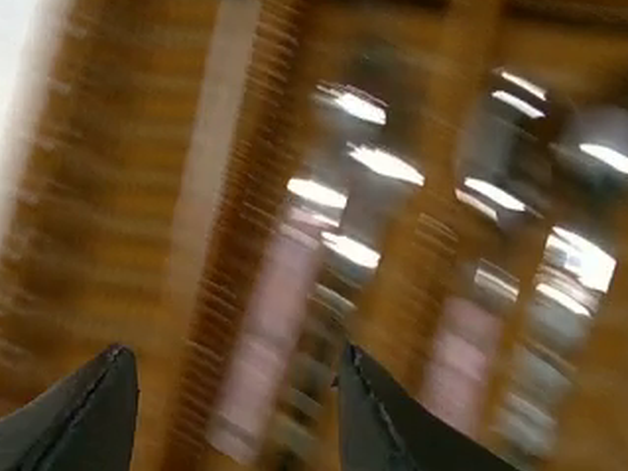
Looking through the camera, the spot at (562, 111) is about 13 in away.
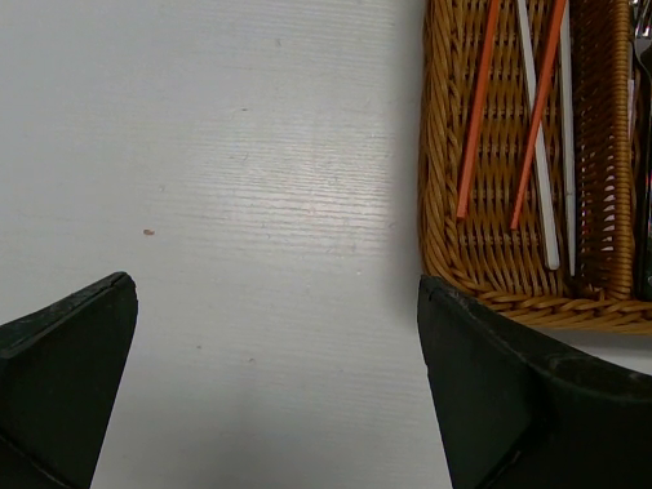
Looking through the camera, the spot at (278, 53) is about 13 in away.
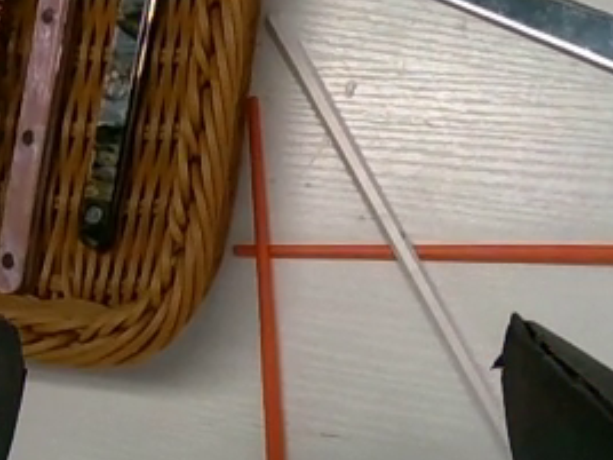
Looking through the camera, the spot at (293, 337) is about 13 in away.
